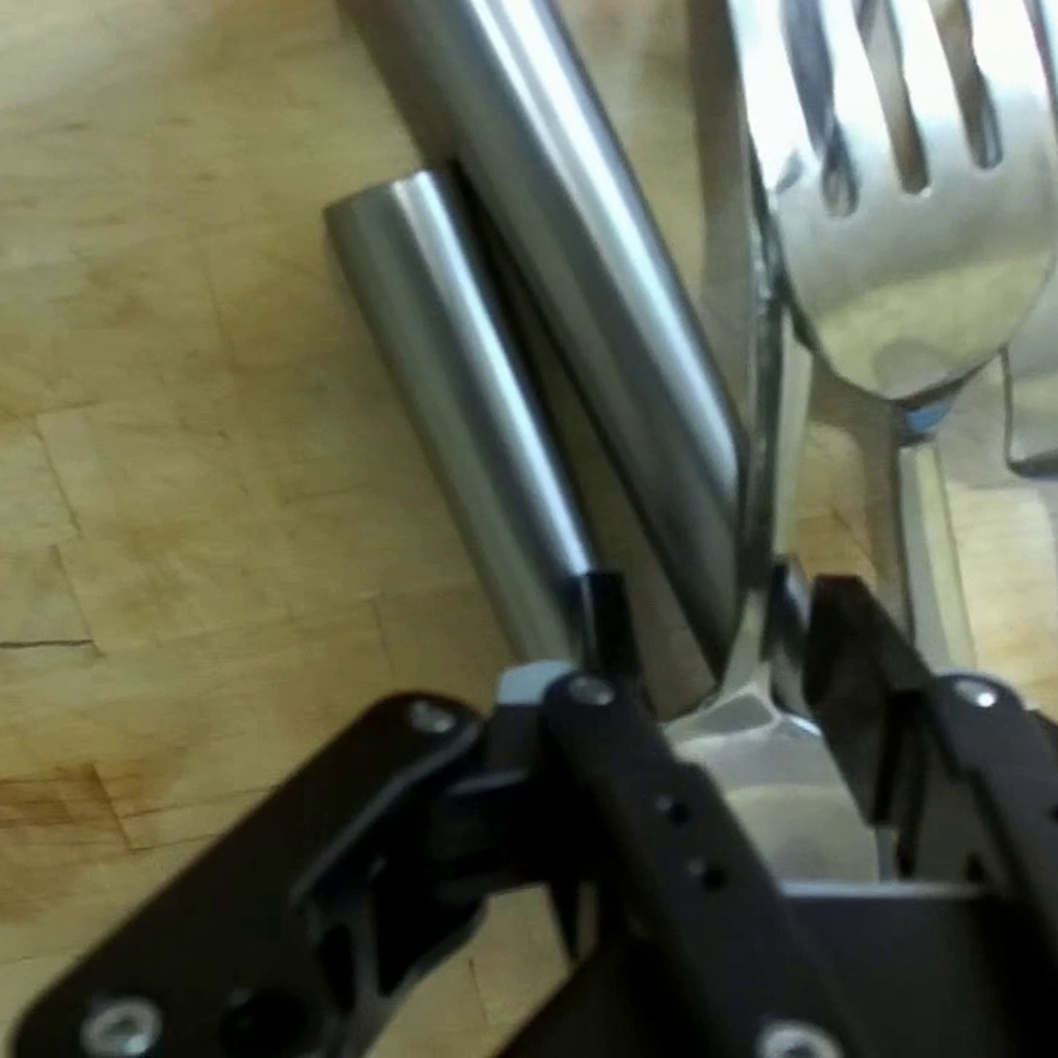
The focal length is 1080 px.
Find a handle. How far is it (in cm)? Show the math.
Position in the image: (407, 252)
Endpoints: (424, 445), (536, 399)
Apparent size = √((536 - 424)² + (445 - 399)²) = 121 px
Actual size ≈ 1.8 cm
Depth = focal length × actual size / apparent size = 1080 × 1.8 / 121 = 16.1 cm
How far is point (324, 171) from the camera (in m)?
0.165
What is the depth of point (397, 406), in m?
0.183
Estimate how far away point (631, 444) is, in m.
0.163
